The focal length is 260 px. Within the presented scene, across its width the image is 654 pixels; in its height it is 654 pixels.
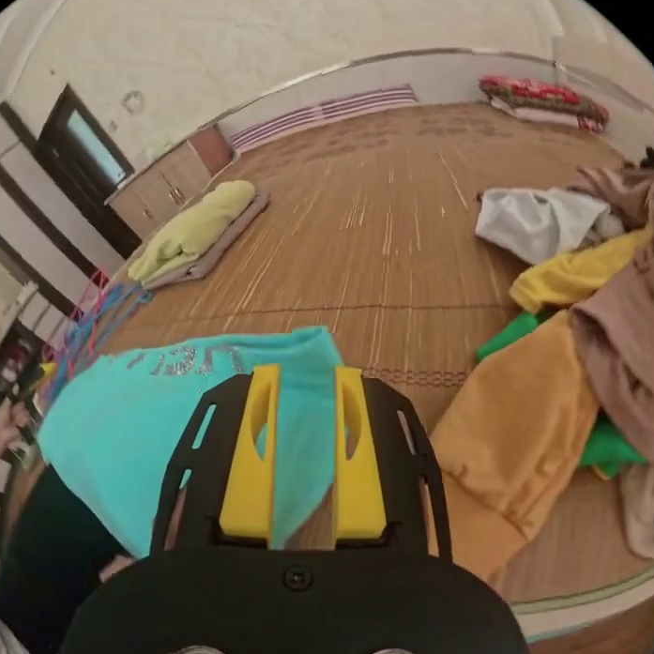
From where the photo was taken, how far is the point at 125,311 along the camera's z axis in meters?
0.551

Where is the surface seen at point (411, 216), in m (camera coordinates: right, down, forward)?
(0.144, -0.189, 0.425)

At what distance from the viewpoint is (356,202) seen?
51.4 centimetres

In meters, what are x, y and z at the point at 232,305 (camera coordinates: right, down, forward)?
(-0.147, -0.036, 0.395)

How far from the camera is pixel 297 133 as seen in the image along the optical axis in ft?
4.728

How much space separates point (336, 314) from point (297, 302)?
64mm

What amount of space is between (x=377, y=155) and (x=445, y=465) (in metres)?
0.827

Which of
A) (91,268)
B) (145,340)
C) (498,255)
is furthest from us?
(91,268)

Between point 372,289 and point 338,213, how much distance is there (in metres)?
0.247

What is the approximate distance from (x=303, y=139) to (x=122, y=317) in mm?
1279

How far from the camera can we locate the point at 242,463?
0.219ft

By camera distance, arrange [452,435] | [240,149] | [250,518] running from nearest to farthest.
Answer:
[250,518], [452,435], [240,149]

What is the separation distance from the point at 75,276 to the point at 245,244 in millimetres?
2957

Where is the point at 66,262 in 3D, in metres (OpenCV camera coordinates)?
(-2.722, -0.847, 1.919)

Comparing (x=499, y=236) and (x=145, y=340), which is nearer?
(x=499, y=236)

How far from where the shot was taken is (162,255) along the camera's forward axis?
0.475 m

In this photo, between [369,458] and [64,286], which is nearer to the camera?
[369,458]

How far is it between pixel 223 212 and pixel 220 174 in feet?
4.029

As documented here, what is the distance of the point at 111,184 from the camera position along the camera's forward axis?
197.7 centimetres

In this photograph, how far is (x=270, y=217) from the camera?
595 mm

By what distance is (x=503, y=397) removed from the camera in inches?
6.16

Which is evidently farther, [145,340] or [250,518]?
[145,340]

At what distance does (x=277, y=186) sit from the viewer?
30.25 inches
